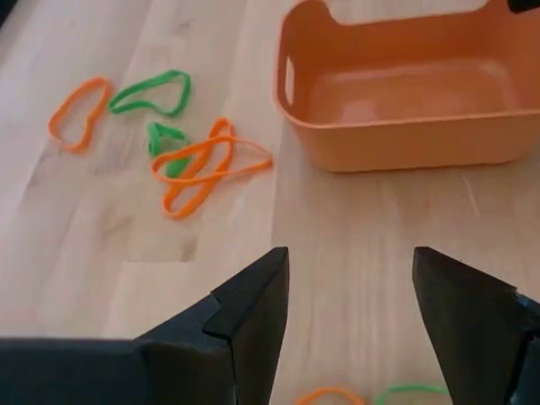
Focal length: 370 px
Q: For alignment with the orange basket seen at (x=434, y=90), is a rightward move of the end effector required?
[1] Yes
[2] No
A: 1
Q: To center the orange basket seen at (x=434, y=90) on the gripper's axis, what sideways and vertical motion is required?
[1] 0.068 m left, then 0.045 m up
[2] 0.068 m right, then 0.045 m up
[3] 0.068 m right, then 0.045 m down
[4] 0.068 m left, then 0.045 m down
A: 2
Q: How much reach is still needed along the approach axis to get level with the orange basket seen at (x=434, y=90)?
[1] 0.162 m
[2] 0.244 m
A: 1
